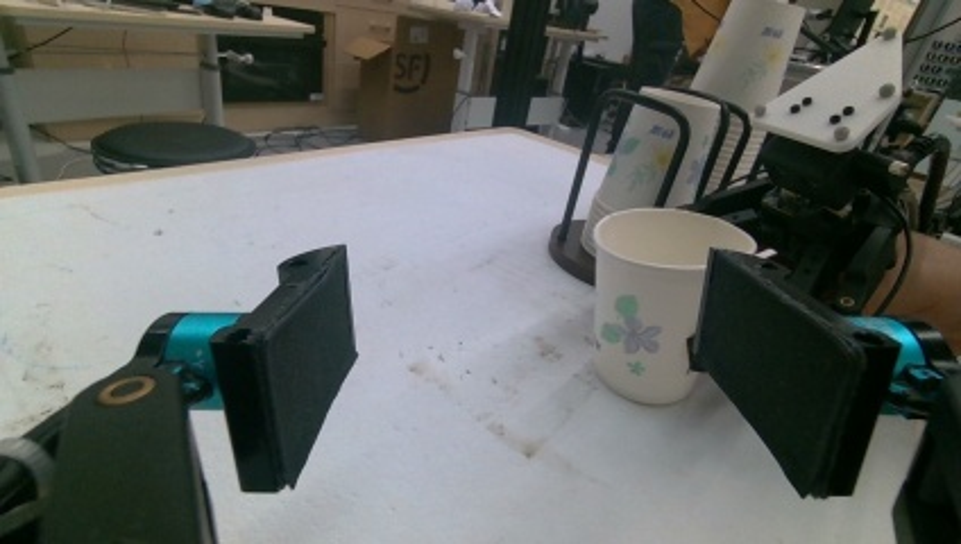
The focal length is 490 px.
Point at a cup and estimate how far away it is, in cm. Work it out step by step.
Position in the image: (656, 243)
Edge pixels: (675, 209), (675, 400)
Apparent span = 400 - 209 = 191 px
Physical span ≈ 9.9 cm
Depth = focal length * physical span / apparent span = 490 * 9.9 / 191 = 25.4 cm
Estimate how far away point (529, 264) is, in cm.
36.7
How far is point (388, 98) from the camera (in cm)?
265.6
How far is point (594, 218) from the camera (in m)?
0.361
